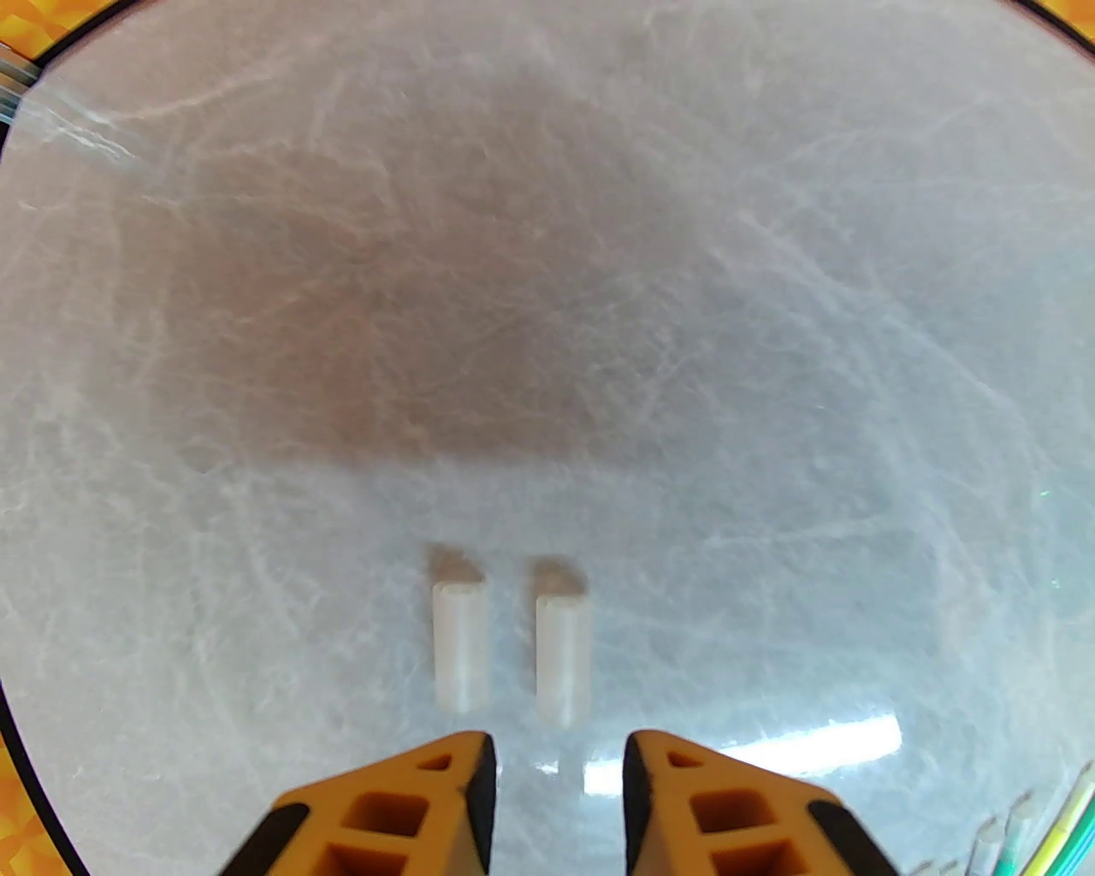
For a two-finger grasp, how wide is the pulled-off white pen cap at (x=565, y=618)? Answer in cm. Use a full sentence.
The width across the pulled-off white pen cap at (x=565, y=618) works out to 1.6 cm.
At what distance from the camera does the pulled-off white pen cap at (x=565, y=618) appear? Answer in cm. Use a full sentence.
From where the picture was taken, the pulled-off white pen cap at (x=565, y=618) is about 15.9 cm away.
